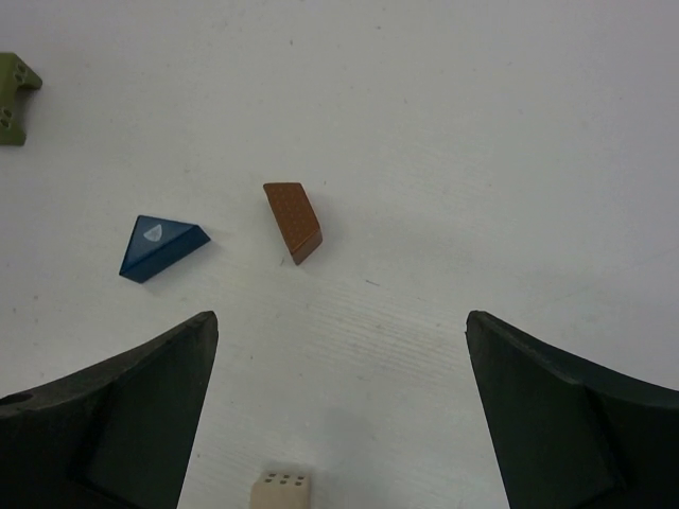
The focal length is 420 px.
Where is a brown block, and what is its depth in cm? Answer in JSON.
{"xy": [293, 212], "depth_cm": 26.2}
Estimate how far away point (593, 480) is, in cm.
7.4
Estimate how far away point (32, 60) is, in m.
0.332
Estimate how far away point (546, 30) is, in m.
0.332
